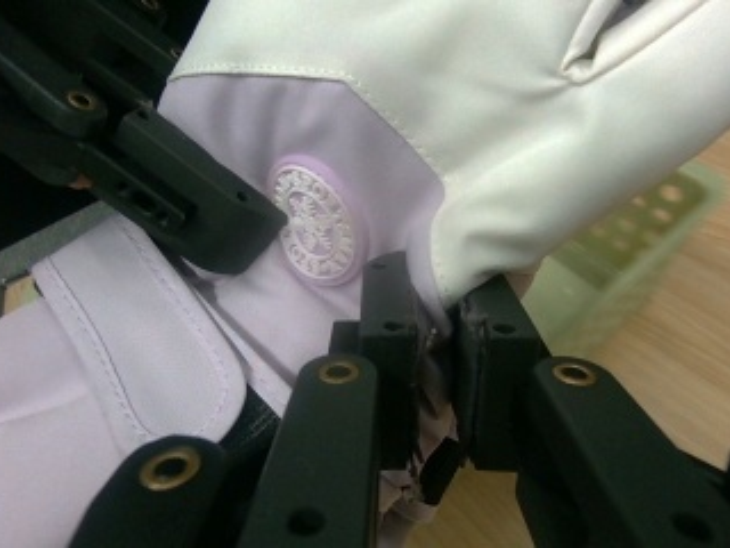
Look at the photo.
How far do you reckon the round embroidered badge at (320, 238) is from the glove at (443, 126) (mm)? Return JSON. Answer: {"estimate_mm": 33}
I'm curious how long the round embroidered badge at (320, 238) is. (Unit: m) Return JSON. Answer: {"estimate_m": 0.026}
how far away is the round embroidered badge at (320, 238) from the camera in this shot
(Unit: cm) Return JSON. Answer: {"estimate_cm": 10.1}
